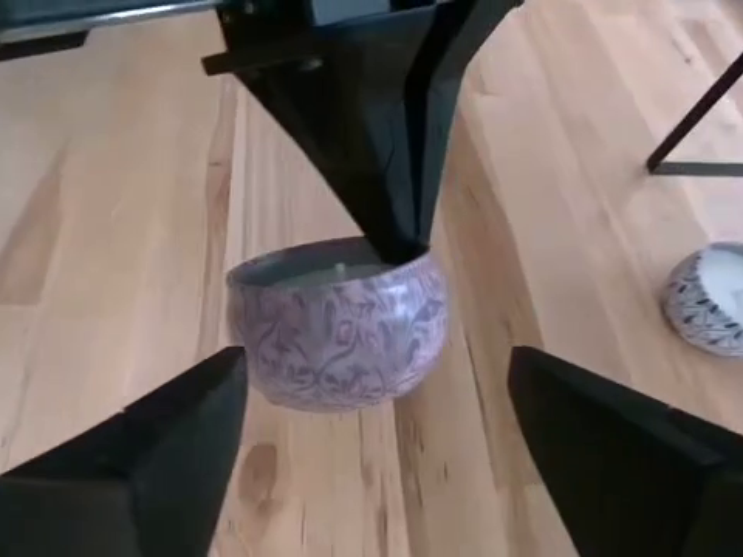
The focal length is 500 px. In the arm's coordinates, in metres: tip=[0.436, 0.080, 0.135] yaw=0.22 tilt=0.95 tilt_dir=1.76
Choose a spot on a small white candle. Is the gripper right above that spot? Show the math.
Small white candle: at (742, 285)
Where the gripper would land: (382, 391)
Error right in the picture ≈ 0.214 m
Error up in the picture ≈ 0.106 m
Picture right, in the arm's axes = (cos(yaw), sin(yaw)) = (cos(0.22), sin(0.22)) = (0.976, 0.218)
Picture up, in the arm's axes = (-sin(yaw), cos(yaw)) = (-0.218, 0.976)
Move = error right × picture right + error up × picture up = 0.214 × (0.976, 0.218) + 0.106 × (-0.218, 0.976) = (0.186, 0.150) m
New position = tip + move = (0.436, 0.080) + (0.186, 0.150) = (0.622, 0.230) m
Distance to move = √(0.186² + 0.150²) = 0.239 m
Lined up (within 0.02 m)? 0.239 ≥ 0.02, so no
